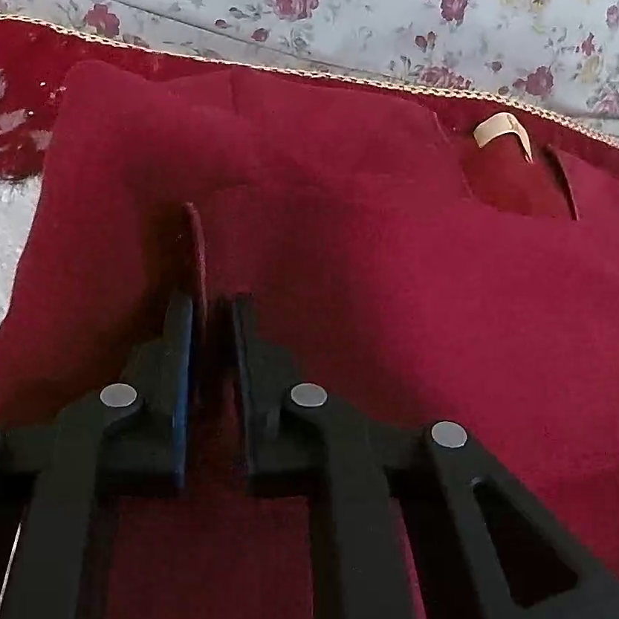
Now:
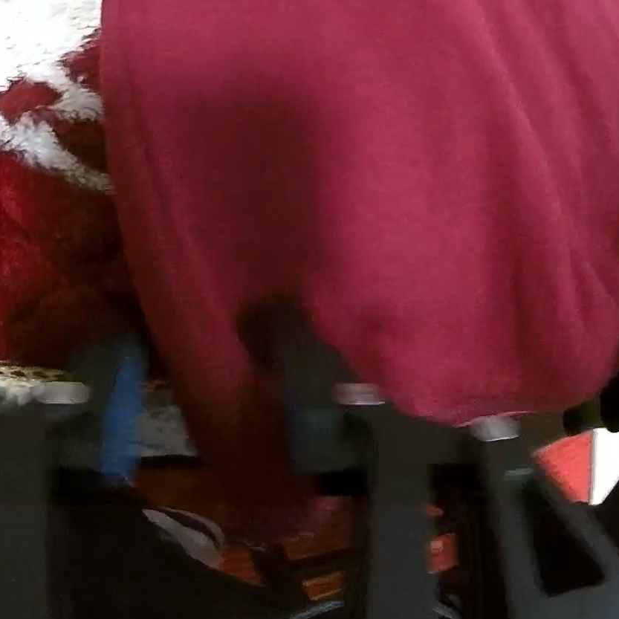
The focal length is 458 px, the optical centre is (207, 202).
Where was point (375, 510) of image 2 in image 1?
on the gripper
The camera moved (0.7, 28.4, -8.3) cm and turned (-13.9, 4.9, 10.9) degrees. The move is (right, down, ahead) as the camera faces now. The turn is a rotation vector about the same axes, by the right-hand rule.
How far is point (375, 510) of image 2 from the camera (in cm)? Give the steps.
Same point in image 1: it moves with the camera, so can't triangulate
Estimated depth ~ 5.1 cm
